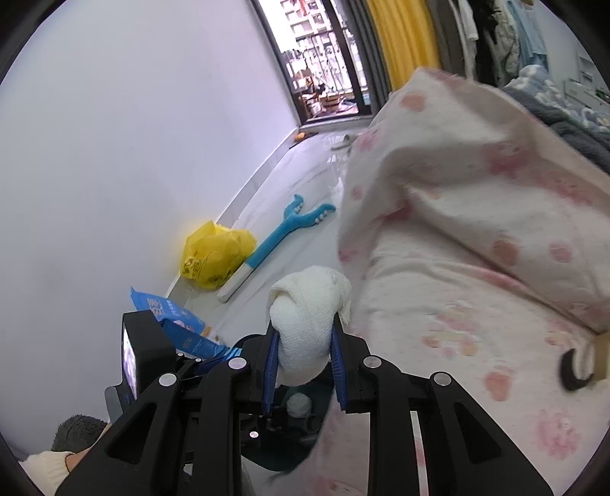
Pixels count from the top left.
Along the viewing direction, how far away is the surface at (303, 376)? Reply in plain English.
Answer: The range from the camera to the surface at (303, 376) is 105 millimetres.
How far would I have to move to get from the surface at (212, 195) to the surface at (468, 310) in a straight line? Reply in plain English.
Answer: Between the surface at (212, 195) and the surface at (468, 310), the distance is 1211 millimetres.
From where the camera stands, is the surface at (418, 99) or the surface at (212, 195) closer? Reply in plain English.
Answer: Looking at the surface at (418, 99) and the surface at (212, 195), what sits nearer the lens is the surface at (418, 99).
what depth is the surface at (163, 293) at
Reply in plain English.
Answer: The z-distance from the camera to the surface at (163, 293) is 882 millimetres.
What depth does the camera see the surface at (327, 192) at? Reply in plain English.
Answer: The surface at (327, 192) appears at a camera distance of 1197 millimetres.
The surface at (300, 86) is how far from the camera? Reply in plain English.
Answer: The camera depth at the surface at (300, 86) is 1915 millimetres.
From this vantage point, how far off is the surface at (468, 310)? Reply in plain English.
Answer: The camera sees the surface at (468, 310) at a depth of 169 millimetres.
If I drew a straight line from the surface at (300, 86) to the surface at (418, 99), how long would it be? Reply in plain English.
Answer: The actual distance between the surface at (300, 86) and the surface at (418, 99) is close to 2330 millimetres.
